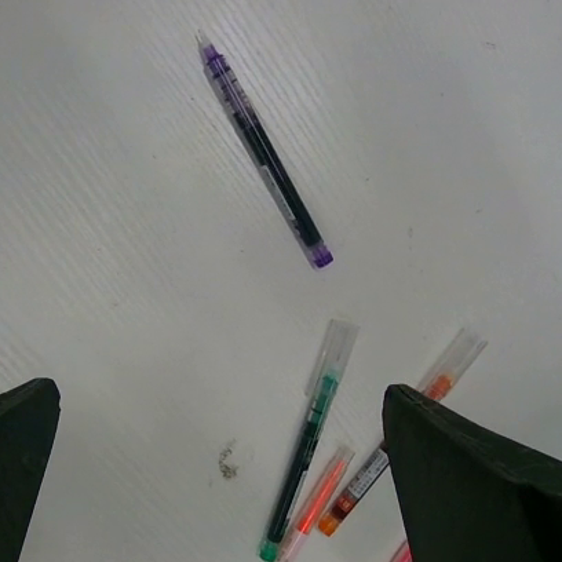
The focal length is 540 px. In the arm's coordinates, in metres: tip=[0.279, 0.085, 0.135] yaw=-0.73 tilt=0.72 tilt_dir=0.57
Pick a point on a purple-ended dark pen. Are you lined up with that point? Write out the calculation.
Purple-ended dark pen: pixel (237, 102)
Spot straight below the gripper: (168, 318)
Error right in the image ~ 0.033 m
Error up in the image ~ 0.102 m
Image right, in the arm's axes = (cos(yaw), sin(yaw)) = (cos(-0.73), sin(-0.73)) = (0.745, -0.667)
Image up, in the arm's axes = (-sin(yaw), cos(yaw)) = (0.667, 0.745)
Move = error right * image right + error up * image up = 0.033 * (0.745, -0.667) + 0.102 * (0.667, 0.745) = (0.093, 0.054) m
Target = tip + move = (0.279, 0.085) + (0.093, 0.054) = (0.372, 0.139) m
Length of the move = sqrt(0.093**2 + 0.054**2) = 0.108 m
Lined up (within 0.02 m)? 0.108 >= 0.02, so no
